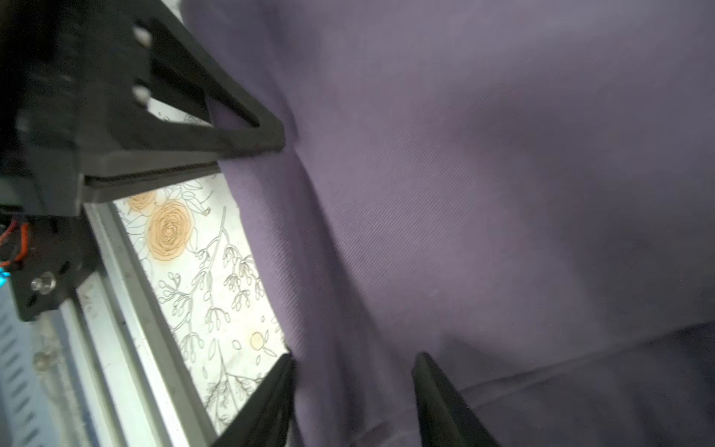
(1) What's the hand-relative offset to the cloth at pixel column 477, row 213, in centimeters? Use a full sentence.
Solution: The displacement from the fingertips to the cloth at pixel column 477, row 213 in the end-effector frame is 5.4cm to the right, 4.2cm up and 4.0cm forward.
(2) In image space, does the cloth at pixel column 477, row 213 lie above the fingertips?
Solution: Yes.
